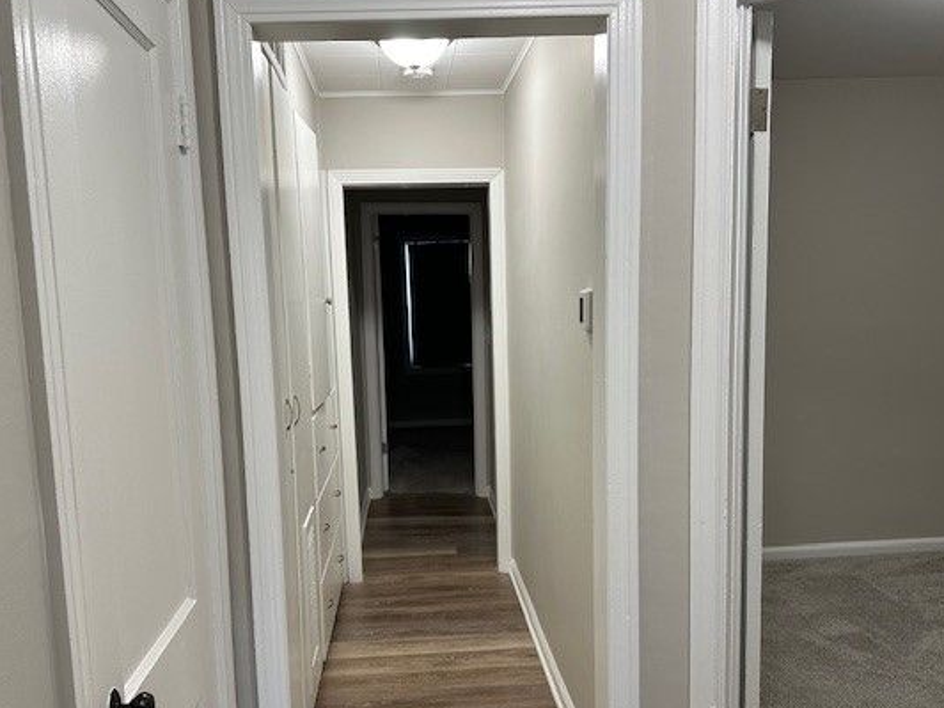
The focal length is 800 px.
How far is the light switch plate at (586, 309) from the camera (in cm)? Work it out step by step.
Edges: (588, 288), (587, 335)
True size ≈ 12.7 cm
Size in the image = √((588 − 587)² + (335 − 288)²) = 47 px
Depth = focal length × true size ÷ size in the image = 800 × 12.7 ÷ 47 = 216.2 cm
